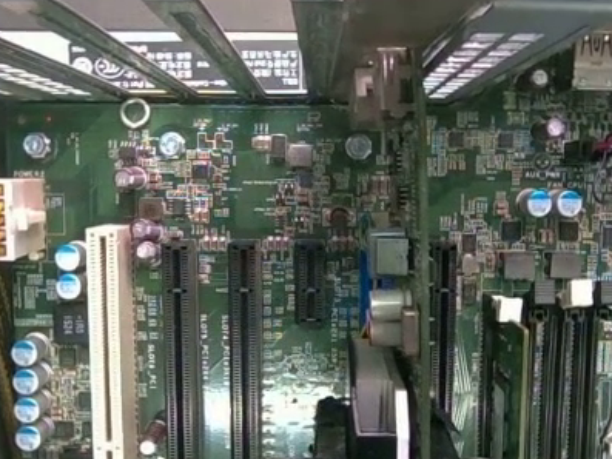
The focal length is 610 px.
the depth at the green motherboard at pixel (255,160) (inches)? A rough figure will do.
8 in
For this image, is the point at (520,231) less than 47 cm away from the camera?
yes
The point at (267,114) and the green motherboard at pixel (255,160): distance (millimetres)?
15 mm
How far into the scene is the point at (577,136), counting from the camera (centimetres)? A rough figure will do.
19 cm
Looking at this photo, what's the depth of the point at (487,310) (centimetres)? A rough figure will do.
19 cm
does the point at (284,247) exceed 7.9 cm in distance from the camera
yes
